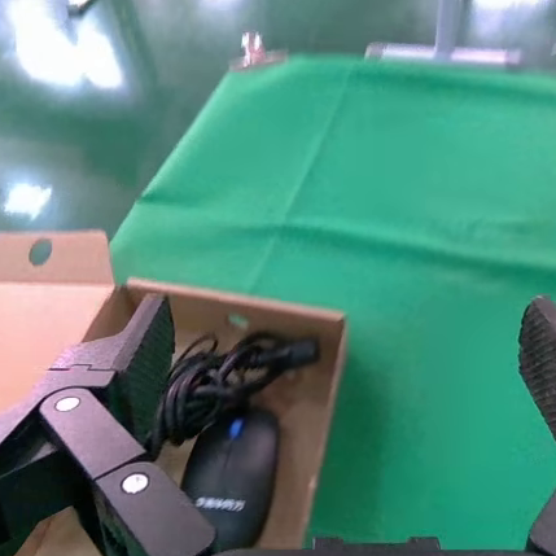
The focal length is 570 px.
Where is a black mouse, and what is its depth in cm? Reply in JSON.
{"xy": [233, 455], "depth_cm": 36.6}
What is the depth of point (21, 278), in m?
0.486
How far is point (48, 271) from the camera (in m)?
0.485
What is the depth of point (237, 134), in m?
0.612
